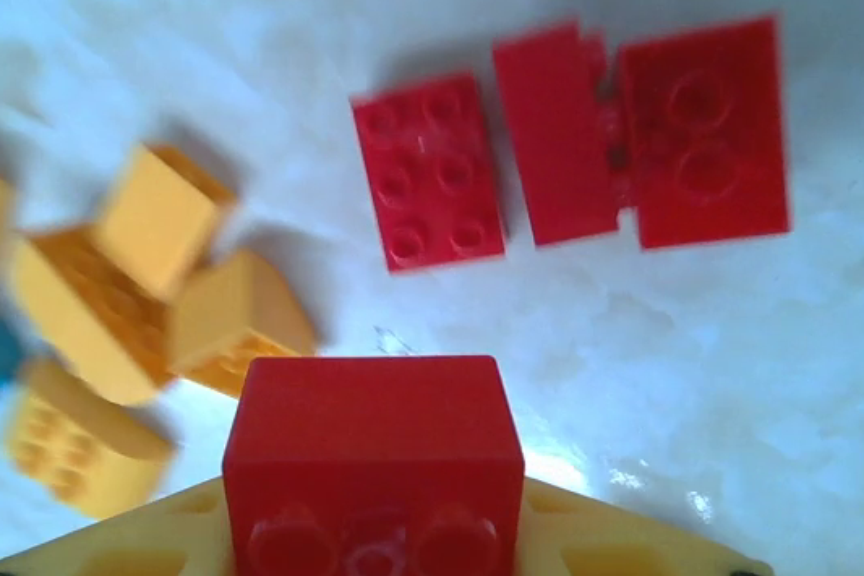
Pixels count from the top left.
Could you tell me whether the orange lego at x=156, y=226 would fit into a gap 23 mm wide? Nope.
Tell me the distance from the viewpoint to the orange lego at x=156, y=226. Approximately 19.3 cm.
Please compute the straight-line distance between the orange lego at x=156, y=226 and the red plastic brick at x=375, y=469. Approximately 14.7 cm.
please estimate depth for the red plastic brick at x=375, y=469 Approximately 6.6 cm.
